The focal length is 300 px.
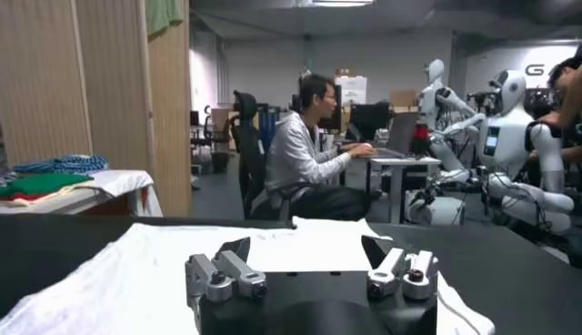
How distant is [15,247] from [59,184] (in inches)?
19.17

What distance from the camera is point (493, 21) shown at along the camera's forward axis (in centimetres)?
495.7

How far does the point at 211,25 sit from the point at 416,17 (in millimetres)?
3600

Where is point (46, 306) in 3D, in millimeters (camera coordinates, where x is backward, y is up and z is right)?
(-382, -171, -317)

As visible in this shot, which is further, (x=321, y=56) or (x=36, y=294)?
(x=321, y=56)

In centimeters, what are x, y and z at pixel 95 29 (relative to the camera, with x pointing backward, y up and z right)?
(-134.3, 64.8, -89.6)

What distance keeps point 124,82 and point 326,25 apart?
459.7cm

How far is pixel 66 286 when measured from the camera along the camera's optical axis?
1.370 ft

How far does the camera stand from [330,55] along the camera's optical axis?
5.453m

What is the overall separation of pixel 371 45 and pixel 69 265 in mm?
5771

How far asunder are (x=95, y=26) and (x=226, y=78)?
172.39 inches

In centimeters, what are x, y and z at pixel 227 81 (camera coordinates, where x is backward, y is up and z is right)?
(-557.8, 170.1, -121.2)

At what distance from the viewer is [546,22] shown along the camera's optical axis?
4816 millimetres

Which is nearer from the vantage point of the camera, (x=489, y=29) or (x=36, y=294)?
(x=36, y=294)

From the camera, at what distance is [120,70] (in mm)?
1398

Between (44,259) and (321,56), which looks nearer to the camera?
(44,259)

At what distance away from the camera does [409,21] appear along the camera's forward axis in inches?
202.29

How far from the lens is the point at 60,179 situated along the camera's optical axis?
98.7cm

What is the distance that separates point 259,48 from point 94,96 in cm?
449.2

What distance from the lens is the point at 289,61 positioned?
5.488m

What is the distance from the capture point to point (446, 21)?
5084mm
